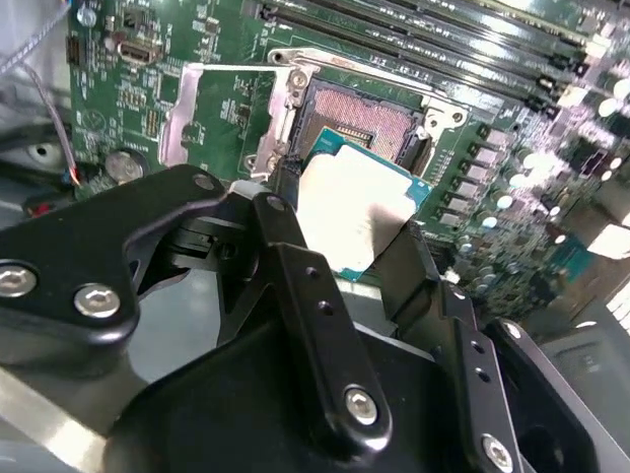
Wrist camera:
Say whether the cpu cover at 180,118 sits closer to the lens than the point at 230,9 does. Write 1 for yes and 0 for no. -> 1
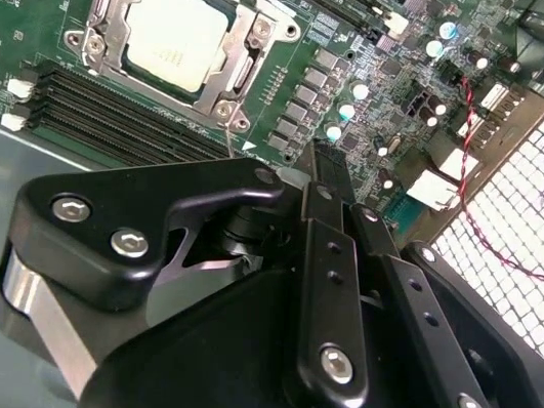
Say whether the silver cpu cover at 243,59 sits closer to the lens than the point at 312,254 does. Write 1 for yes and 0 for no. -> 0
